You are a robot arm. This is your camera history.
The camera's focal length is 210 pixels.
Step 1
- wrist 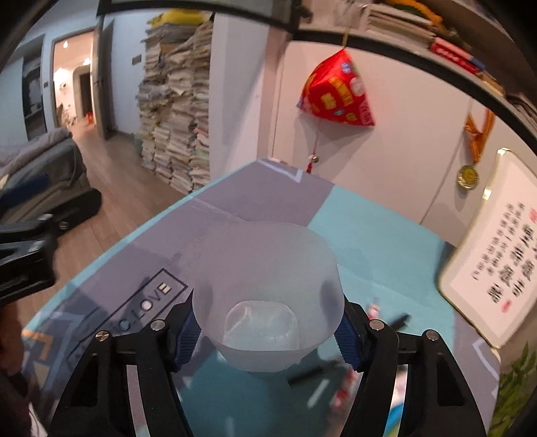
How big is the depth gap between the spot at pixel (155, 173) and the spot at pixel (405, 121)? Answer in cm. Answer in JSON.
{"estimate_cm": 95.7}

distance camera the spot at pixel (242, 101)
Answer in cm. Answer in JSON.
{"estimate_cm": 53.6}

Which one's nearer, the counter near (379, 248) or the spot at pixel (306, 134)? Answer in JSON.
{"estimate": "counter near (379, 248)"}

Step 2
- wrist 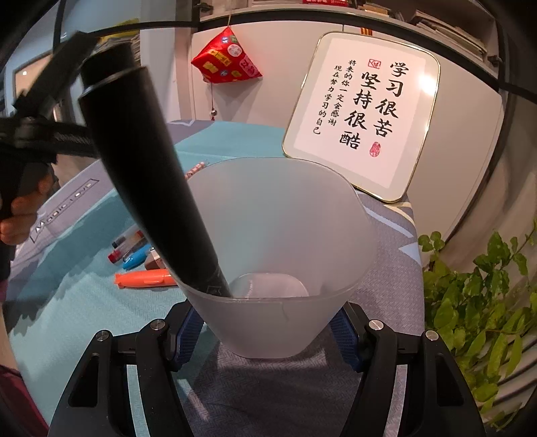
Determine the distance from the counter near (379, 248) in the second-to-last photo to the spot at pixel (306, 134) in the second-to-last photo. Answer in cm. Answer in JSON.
{"estimate_cm": 42.5}

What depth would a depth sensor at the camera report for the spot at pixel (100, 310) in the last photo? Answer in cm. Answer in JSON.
{"estimate_cm": 11.8}

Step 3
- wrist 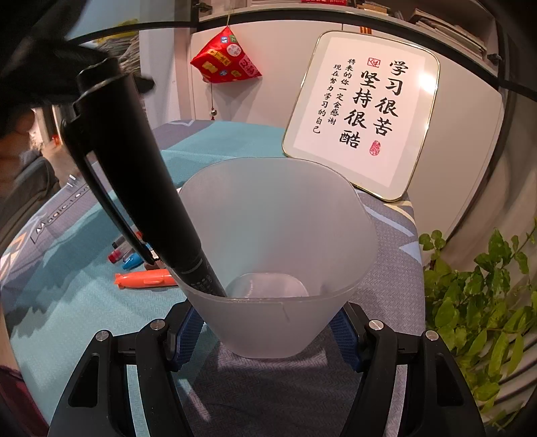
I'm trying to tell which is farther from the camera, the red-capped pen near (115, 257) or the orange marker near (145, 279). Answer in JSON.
{"estimate": "red-capped pen"}

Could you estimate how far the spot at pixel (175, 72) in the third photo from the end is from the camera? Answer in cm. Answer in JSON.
{"estimate_cm": 71.9}

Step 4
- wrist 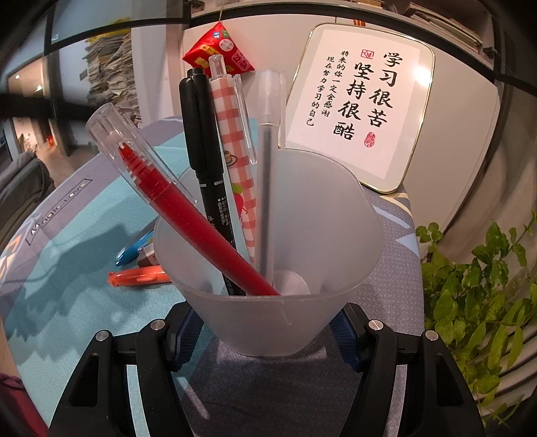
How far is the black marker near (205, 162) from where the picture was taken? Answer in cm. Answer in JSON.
{"estimate_cm": 6.8}

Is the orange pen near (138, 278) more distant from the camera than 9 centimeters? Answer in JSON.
{"estimate": true}

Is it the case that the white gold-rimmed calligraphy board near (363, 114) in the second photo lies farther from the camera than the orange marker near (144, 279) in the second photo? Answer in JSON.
{"estimate": true}

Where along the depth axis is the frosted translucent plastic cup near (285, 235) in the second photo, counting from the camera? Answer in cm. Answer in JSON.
{"estimate_cm": 12.8}

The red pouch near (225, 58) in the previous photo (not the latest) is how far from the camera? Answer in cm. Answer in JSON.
{"estimate_cm": 40.7}

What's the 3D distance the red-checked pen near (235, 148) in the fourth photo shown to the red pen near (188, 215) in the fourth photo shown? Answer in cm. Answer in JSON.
{"estimate_cm": 3.1}

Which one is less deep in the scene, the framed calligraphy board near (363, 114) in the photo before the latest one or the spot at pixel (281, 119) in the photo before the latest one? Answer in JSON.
{"estimate": "framed calligraphy board near (363, 114) in the photo before the latest one"}

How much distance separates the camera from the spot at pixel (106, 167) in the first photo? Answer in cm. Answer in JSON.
{"estimate_cm": 141.6}

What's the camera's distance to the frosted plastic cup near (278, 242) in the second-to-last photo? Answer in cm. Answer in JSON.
{"estimate_cm": 13.2}

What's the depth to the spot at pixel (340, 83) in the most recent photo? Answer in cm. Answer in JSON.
{"estimate_cm": 21.5}

